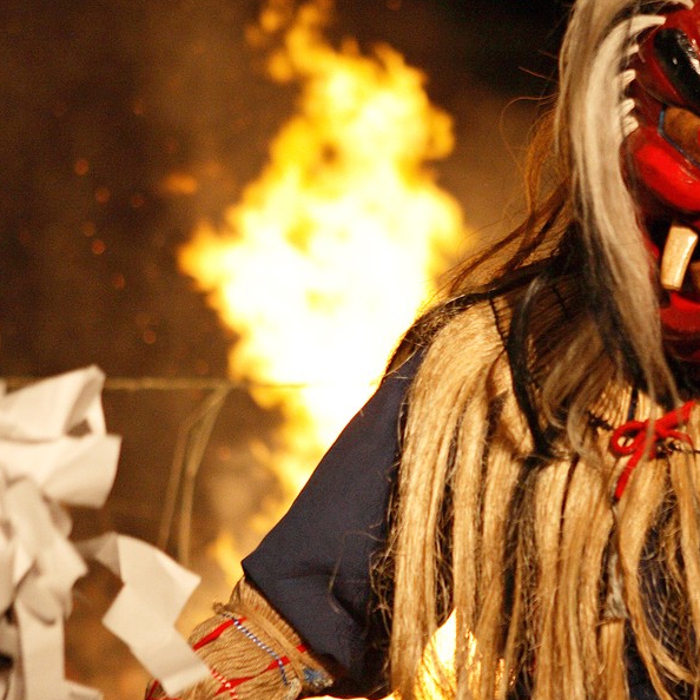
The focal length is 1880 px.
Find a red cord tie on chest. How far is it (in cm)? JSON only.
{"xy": [646, 440], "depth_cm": 144.4}
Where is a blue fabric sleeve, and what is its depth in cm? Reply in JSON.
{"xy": [339, 545], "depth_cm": 151.1}
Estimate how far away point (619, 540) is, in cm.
144.5
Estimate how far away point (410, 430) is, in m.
1.52
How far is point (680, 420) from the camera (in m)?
1.46
